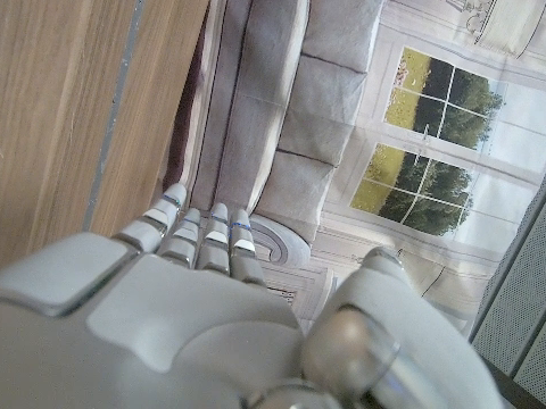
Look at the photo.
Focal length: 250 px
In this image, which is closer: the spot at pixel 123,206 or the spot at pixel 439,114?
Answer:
the spot at pixel 123,206
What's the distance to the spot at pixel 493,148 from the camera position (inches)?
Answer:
23.9 inches
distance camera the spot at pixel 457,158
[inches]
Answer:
23.5 inches
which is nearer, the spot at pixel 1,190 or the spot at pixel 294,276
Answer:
the spot at pixel 1,190
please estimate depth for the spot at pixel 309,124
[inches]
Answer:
22.7 inches
